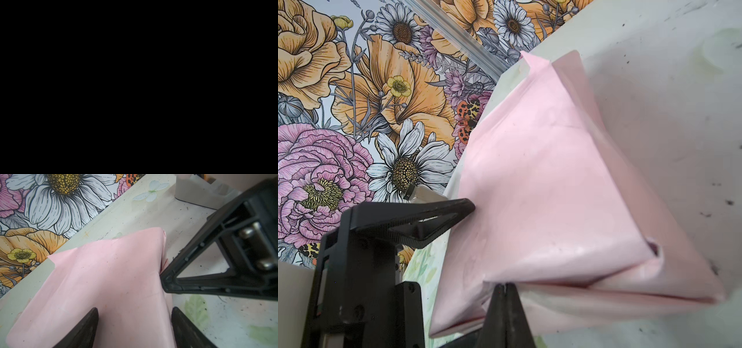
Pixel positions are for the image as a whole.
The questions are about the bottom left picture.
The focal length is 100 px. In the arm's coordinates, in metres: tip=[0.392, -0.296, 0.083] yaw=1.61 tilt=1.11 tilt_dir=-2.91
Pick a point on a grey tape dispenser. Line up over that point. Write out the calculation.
Grey tape dispenser: pixel (194, 195)
Going straight down, the gripper lands at: (134, 314)
Error right in the image ~ 0.124 m
Error up in the image ~ 0.212 m
Image right, in the arm's axes = (cos(yaw), sin(yaw)) = (cos(1.61), sin(1.61)) = (-0.039, 0.999)
Image up, in the arm's axes = (-sin(yaw), cos(yaw)) = (-0.999, -0.039)
Move = error right * image right + error up * image up = 0.124 * (-0.039, 0.999) + 0.212 * (-0.999, -0.039) = (-0.217, 0.116) m
New position = tip + move = (0.392, -0.296) + (-0.217, 0.116) = (0.175, -0.180) m
Length of the move = sqrt((-0.217)**2 + 0.116**2) = 0.246 m
Lined up to begin with (within 0.02 m)? 0.246 >= 0.02, so no
